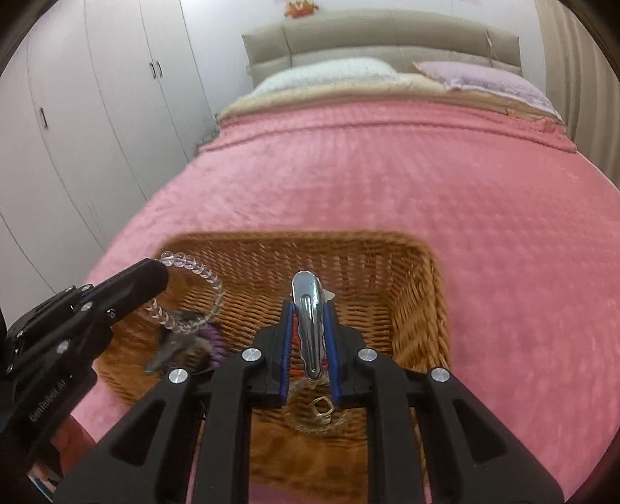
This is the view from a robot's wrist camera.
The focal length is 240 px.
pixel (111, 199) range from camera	90 centimetres.
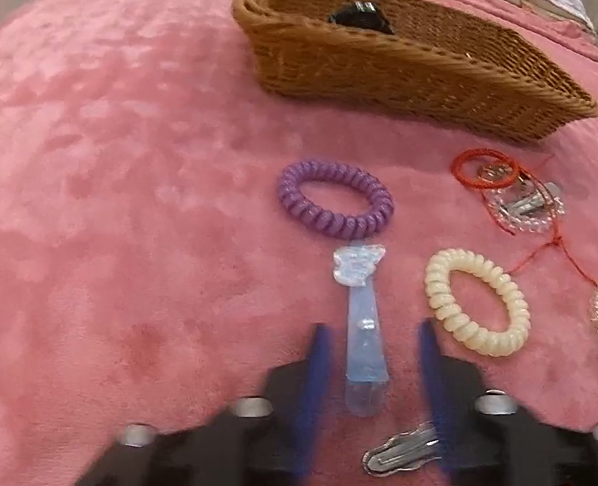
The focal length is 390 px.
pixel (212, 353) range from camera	12 centimetres.
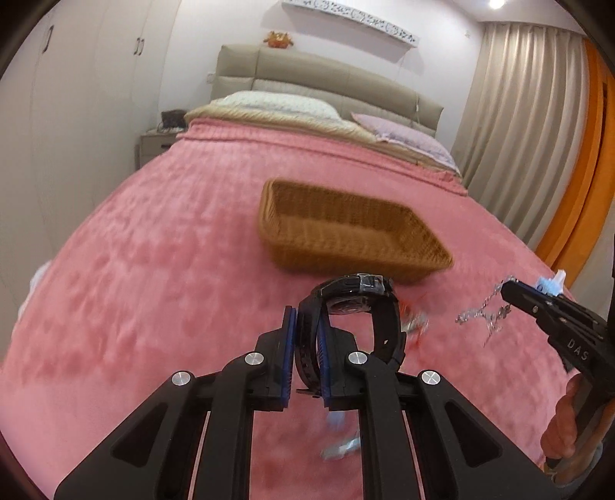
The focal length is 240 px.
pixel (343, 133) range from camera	111 centimetres.
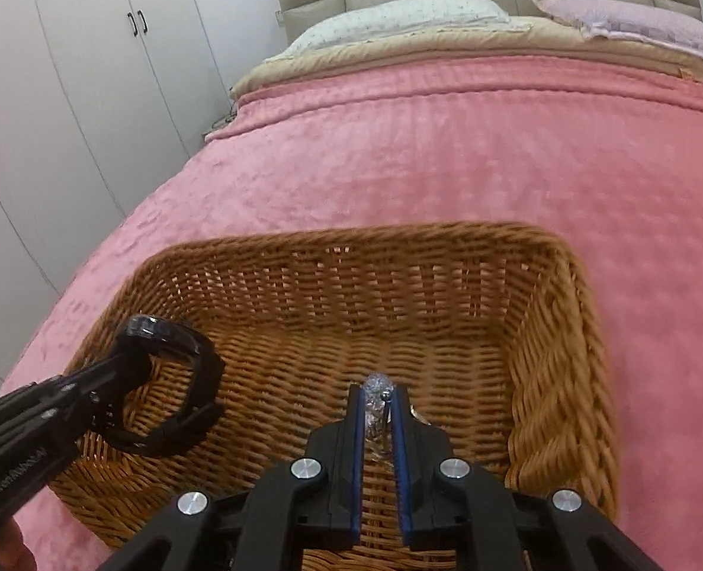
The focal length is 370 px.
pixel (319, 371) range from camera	20 centimetres.
